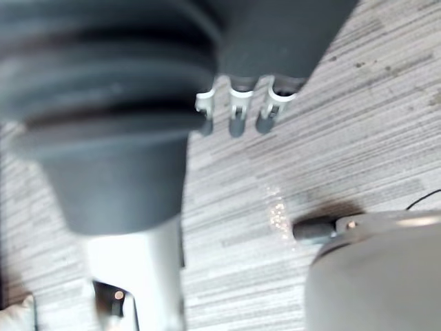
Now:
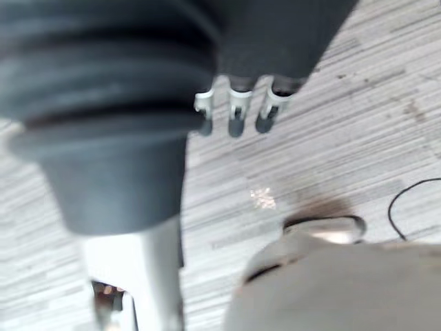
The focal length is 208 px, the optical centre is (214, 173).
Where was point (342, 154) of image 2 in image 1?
[357, 151]
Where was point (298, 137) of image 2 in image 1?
[310, 134]
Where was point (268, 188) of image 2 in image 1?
[277, 188]
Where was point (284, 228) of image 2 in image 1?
[294, 228]
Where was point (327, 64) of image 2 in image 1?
[344, 51]
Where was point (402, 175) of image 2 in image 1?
[422, 174]
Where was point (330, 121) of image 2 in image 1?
[345, 115]
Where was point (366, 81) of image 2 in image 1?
[388, 68]
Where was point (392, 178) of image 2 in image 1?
[412, 177]
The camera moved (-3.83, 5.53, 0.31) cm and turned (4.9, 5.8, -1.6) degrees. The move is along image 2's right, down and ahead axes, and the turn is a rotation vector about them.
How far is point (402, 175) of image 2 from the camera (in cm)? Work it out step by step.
In image 1: (422, 174)
Lens distortion: small
Without the rotation = (422, 174) rotated by (-4.9, -5.8, 1.6) degrees = (384, 196)
Parallax in y = 196 - 175 = 21 px
Pixels from centre = 196 - 173 = 23 px
Depth = (focal length × move down - pixels from centre × move ahead) / parallax = (208 × 5.53 - 23 × 0.31) / 21 = (1150.24 - 7.13) / 21 = 1143.11 / 21 = 54.4 cm
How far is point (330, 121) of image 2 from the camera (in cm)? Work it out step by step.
In image 1: (345, 115)
Lens distortion: small
Without the rotation = (345, 115) rotated by (-4.9, -5.8, 1.6) degrees = (316, 140)
Parallax in y = 140 - 121 = 19 px
Pixels from centre = 140 - 173 = -33 px
Depth = (focal length × move down - pixels from centre × move ahead) / parallax = (208 × 5.53 - (-33) × 0.31) / 19 = (1150.24 - (-10.23)) / 19 = 1160.47 / 19 = 61.1 cm
